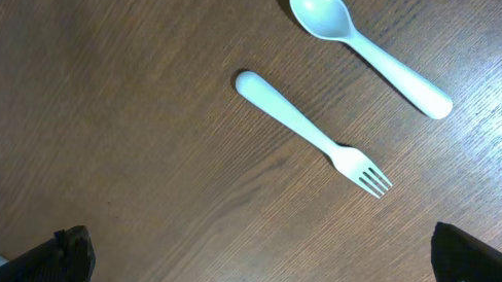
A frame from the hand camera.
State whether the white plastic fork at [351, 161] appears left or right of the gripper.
right
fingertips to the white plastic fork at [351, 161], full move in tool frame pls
right: 85 mm, then down: 81 mm, then forward: 180 mm
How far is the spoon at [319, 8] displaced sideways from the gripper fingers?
right: 50 mm
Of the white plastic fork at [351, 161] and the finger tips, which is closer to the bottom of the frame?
the finger tips
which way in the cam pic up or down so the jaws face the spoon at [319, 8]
up
